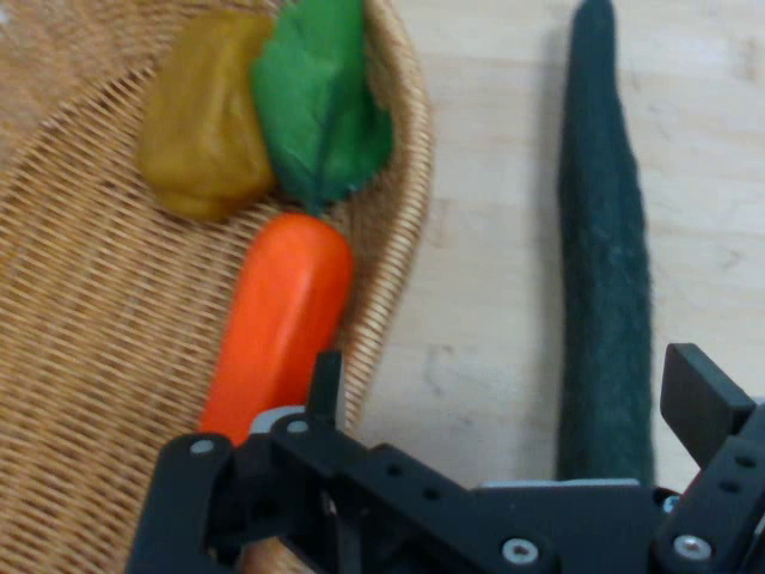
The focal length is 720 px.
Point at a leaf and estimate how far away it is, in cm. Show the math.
Pixel: (328, 134)
Endpoints: (260, 118), (369, 92)
Apparent size = sqrt((369 - 260)^2 + (118 - 92)^2) = 112 px
True size ≈ 4.7 cm
Distance from the camera = focal length * true size / apparent size = 720 * 4.7 / 112 = 30.2 cm
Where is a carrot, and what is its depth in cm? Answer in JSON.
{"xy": [295, 275], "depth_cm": 28.0}
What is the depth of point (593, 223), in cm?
27.7
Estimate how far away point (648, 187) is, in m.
0.322
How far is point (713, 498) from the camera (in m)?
0.104
